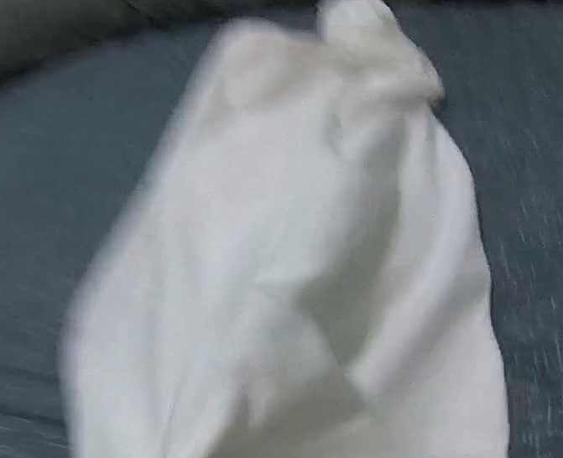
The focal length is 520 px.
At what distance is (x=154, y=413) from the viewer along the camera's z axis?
16.0cm

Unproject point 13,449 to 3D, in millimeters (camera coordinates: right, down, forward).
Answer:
(-151, 122, 246)

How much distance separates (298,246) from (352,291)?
2.7 cm

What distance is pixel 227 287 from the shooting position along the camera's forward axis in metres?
0.183

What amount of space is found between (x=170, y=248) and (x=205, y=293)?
0.103ft

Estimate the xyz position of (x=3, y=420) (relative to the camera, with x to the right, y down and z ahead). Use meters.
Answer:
(-0.166, 0.111, 0.264)

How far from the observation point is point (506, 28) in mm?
550

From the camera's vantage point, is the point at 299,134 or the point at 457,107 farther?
the point at 457,107

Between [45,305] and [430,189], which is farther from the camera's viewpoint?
[45,305]

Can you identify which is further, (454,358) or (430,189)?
(430,189)

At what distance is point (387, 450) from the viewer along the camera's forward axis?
0.168 meters

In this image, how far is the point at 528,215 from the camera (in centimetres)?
31.4

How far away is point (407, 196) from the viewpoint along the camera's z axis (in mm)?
233

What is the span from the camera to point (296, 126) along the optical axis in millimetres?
246

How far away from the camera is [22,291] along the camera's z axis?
13.88 inches

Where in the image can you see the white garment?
(303, 299)

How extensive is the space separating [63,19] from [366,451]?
77.0 centimetres

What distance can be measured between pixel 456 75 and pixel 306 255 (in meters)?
0.361
